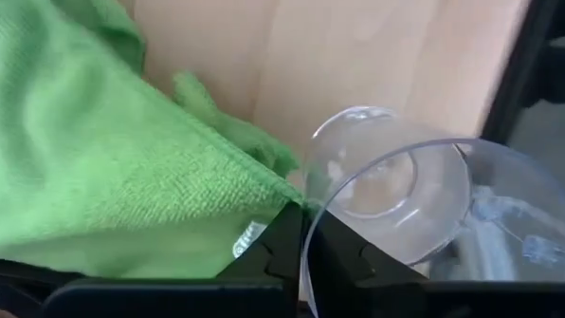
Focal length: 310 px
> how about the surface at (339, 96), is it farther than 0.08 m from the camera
Yes.
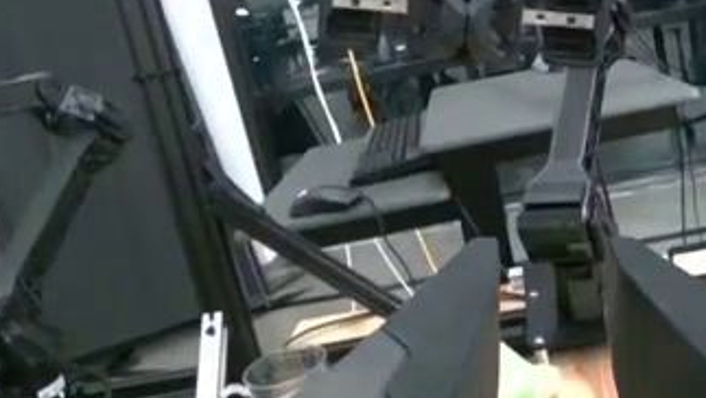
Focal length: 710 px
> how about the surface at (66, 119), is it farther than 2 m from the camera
No.
